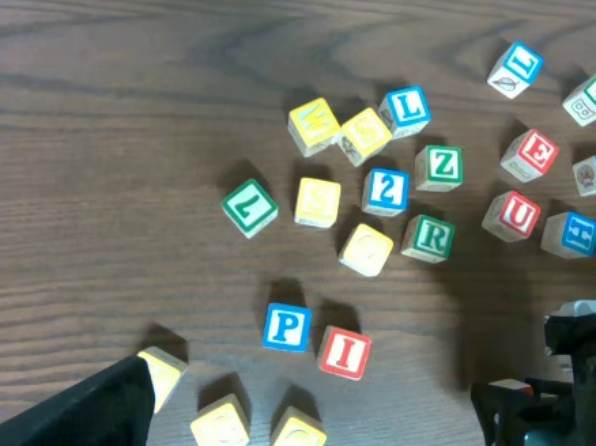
As the wrist camera sees it, which direction, left or right, brings the gripper toward contact with the blue block at (289,317)?
Left
Seen from the camera, to align the gripper with the blue block at (289,317), should I move the blue block at (289,317) right or left?
Right
